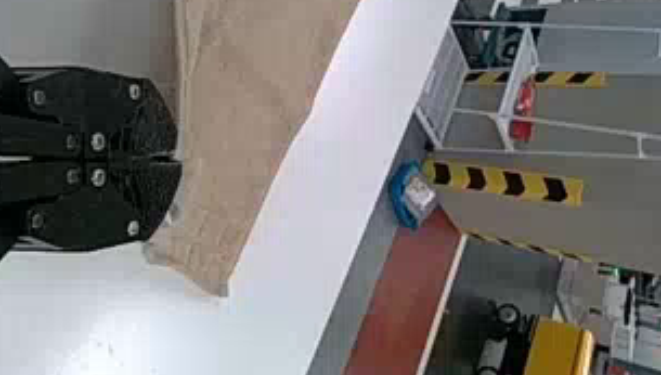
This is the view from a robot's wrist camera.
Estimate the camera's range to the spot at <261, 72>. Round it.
46cm

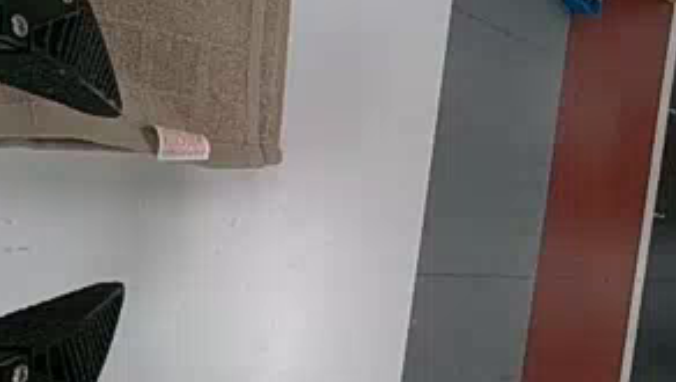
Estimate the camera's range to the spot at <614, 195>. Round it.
228cm

